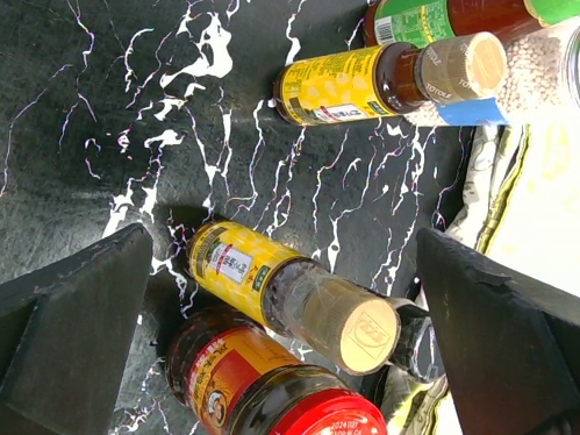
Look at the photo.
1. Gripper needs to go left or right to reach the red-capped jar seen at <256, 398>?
left
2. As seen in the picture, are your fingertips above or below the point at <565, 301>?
above
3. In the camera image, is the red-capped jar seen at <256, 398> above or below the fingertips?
below
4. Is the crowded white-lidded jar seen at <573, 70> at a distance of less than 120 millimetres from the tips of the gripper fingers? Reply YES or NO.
NO
